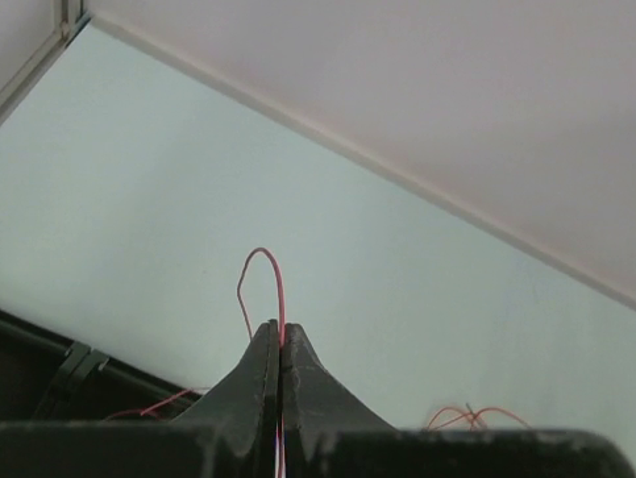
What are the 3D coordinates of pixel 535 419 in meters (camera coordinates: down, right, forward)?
(0.219, 0.263, 0.625)

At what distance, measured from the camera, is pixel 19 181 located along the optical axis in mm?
504

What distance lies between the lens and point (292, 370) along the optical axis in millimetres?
105

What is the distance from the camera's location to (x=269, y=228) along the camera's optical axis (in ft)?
1.961

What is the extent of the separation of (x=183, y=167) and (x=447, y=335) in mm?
372

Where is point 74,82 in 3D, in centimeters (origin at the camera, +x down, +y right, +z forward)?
(-18.0, -28.1, 58.5)

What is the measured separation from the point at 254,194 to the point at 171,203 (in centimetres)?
10.1

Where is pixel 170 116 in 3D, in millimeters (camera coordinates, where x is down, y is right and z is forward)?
(-147, -178, 618)

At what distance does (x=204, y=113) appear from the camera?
64.0 cm

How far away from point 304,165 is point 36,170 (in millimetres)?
311

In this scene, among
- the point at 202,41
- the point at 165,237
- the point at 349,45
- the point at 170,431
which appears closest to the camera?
the point at 170,431

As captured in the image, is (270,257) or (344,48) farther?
(344,48)

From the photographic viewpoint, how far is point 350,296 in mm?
599

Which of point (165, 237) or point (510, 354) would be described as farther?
point (510, 354)

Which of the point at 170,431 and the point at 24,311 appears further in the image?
the point at 24,311

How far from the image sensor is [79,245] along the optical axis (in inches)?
19.58

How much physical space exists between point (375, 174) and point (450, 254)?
0.147m

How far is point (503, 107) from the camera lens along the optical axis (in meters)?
0.614

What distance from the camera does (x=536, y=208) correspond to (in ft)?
2.379

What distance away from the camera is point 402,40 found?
22.82 inches

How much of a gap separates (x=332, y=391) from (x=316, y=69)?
0.588 meters

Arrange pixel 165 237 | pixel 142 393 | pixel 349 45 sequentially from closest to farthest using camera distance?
pixel 142 393 < pixel 165 237 < pixel 349 45

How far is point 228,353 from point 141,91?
33.6 cm
